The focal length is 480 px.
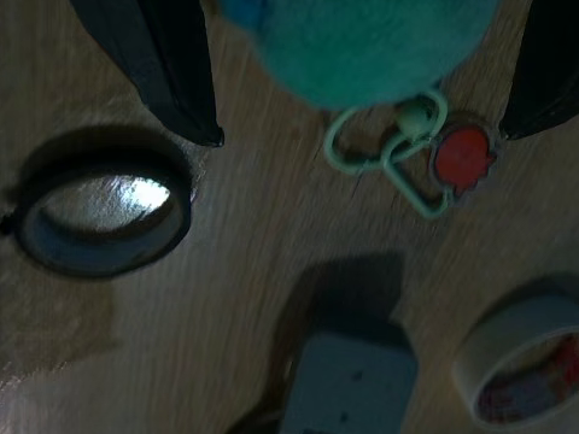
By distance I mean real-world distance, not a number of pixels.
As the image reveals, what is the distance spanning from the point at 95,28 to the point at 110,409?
8.74 inches

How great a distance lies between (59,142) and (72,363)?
4.43 inches

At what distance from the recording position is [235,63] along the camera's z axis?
0.494ft

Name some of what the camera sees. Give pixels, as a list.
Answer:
- dark rubbery ring (95, 210)

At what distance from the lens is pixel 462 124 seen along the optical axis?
0.182 m

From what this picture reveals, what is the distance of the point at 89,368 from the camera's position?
0.225 meters

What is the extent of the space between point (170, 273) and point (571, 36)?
0.542ft

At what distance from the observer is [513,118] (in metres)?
0.098

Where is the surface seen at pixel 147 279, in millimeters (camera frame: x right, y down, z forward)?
(-57, 25, 199)

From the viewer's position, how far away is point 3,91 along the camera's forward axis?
0.462ft

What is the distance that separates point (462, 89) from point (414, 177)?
0.040m

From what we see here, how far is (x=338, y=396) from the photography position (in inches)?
8.15

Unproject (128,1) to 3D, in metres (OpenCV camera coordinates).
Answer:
(-0.022, -0.029, 0.065)

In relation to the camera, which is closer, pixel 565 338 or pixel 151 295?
pixel 151 295

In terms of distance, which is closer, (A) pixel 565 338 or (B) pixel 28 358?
(B) pixel 28 358

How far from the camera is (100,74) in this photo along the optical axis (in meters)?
0.144

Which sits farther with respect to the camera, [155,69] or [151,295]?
[151,295]

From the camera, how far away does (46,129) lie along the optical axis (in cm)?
15.1
